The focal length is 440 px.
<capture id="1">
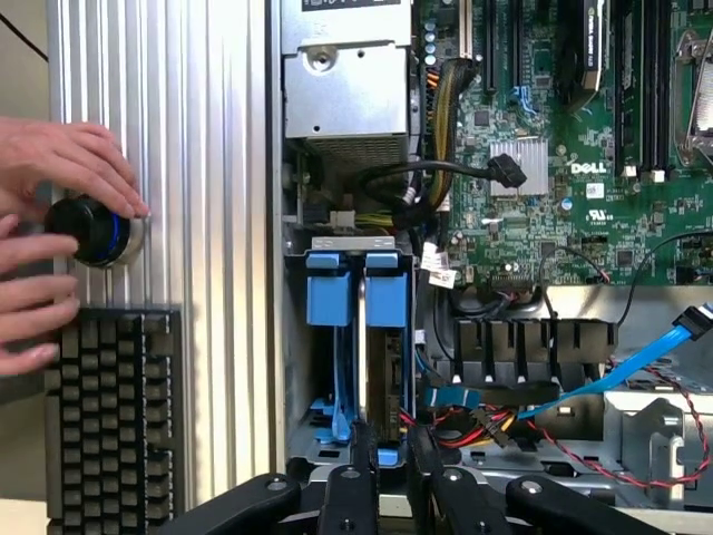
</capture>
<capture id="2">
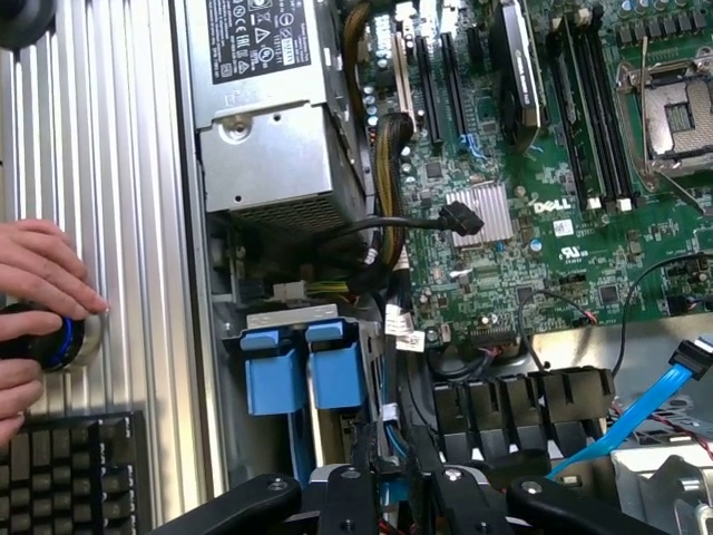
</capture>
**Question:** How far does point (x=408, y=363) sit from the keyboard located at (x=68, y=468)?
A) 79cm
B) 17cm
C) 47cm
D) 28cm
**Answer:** D) 28cm

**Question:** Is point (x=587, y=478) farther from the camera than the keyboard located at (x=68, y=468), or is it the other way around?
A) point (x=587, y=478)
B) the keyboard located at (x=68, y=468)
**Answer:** B) the keyboard located at (x=68, y=468)

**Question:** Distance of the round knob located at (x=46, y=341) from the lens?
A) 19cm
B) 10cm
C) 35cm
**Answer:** C) 35cm

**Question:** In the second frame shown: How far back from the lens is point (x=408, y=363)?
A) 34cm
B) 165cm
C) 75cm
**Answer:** A) 34cm

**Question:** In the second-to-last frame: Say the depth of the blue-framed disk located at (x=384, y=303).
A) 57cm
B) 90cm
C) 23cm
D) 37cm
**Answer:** C) 23cm

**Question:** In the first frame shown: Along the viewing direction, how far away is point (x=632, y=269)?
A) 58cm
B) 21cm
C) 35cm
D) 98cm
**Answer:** C) 35cm

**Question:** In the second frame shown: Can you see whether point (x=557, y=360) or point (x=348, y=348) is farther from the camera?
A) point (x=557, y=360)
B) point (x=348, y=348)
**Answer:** A) point (x=557, y=360)

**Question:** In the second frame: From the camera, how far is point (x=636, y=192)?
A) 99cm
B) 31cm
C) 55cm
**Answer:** B) 31cm

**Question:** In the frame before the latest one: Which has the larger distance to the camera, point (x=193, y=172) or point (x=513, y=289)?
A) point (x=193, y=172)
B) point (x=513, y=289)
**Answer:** A) point (x=193, y=172)

